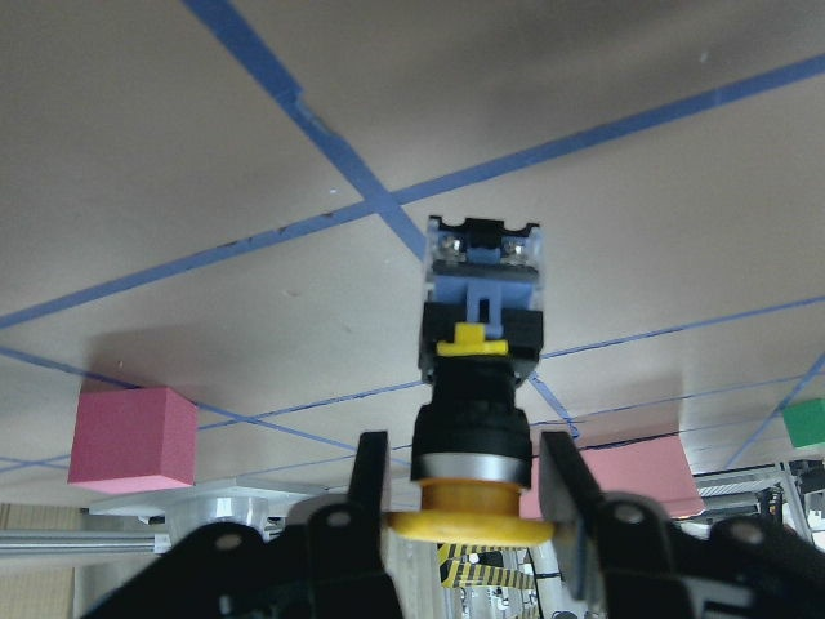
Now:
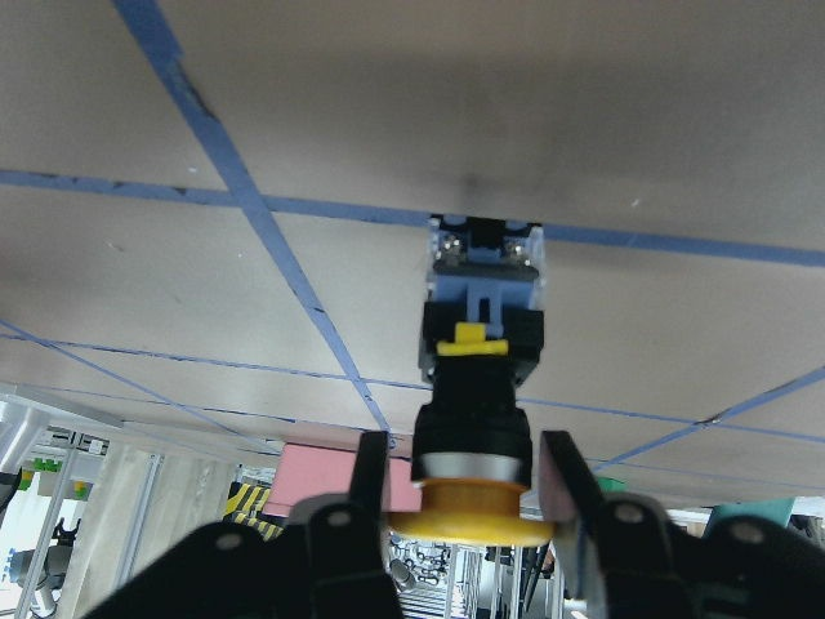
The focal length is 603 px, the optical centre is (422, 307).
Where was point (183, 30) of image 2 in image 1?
[301, 69]
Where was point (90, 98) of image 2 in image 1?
[248, 159]
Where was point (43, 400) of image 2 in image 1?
[259, 485]
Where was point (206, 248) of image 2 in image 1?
[359, 265]
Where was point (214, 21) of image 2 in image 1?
[321, 51]
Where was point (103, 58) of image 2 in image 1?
[251, 120]
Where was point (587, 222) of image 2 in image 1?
[671, 99]
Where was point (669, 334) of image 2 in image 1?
[802, 188]
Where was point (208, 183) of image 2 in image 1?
[347, 200]
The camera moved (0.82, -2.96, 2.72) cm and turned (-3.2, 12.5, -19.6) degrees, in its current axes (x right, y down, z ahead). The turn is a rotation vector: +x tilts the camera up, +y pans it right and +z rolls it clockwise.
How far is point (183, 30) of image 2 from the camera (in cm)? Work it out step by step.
In image 1: (301, 69)
Lens distortion: small
With the camera's turn undone = (301, 69) rotated by (3.2, -12.5, 19.6) degrees = (257, -38)
Shift in x = 257 − 183 = 74 px
Pixels from centre = 257 − 422 = -165 px
Depth = (focal length × move right − pixels from centre × move ahead) / shift = (603 × 0.82 − (-165) × 2.72) / 74 = (494.46 − (-448.8)) / 74 = 943.26 / 74 = 12.7 cm
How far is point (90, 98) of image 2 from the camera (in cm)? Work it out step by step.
In image 1: (248, 159)
Lens distortion: small
With the camera's turn undone = (248, 159) rotated by (3.2, -12.5, 19.6) degrees = (166, 30)
Shift in x = 166 − 90 = 76 px
Pixels from centre = 166 − 422 = -256 px
Depth = (focal length × move right − pixels from centre × move ahead) / shift = (603 × 0.82 − (-256) × 2.72) / 76 = (494.46 − (-696.32)) / 76 = 1190.78 / 76 = 15.7 cm
